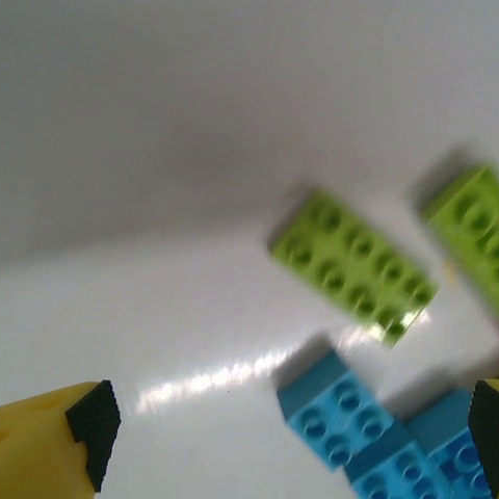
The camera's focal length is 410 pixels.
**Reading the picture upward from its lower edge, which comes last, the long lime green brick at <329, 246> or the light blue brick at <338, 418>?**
the long lime green brick

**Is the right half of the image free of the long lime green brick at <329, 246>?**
no

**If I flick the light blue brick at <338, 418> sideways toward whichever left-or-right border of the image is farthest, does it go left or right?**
left

